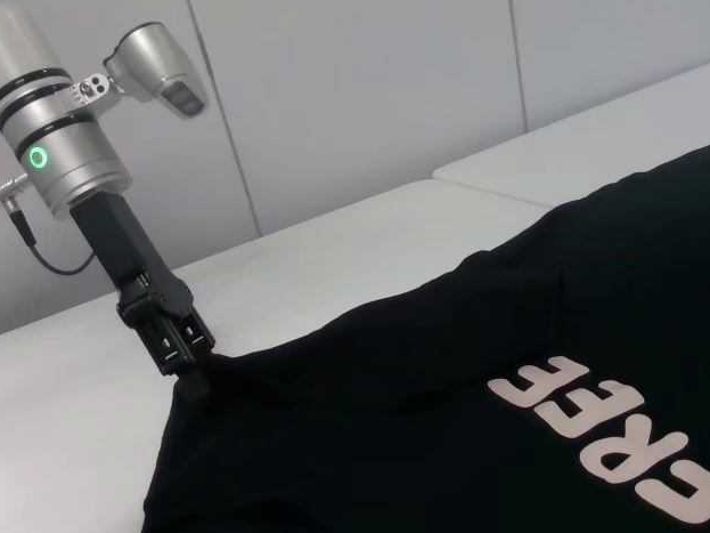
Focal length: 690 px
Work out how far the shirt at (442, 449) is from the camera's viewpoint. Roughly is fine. 37cm.
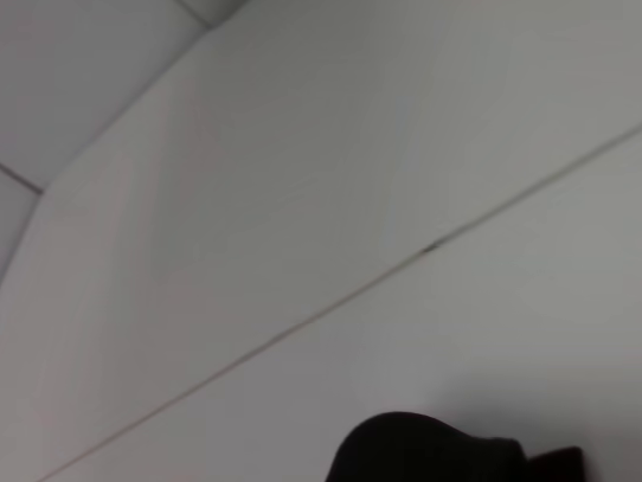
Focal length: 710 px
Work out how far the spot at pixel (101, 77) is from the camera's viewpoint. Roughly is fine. 99cm.
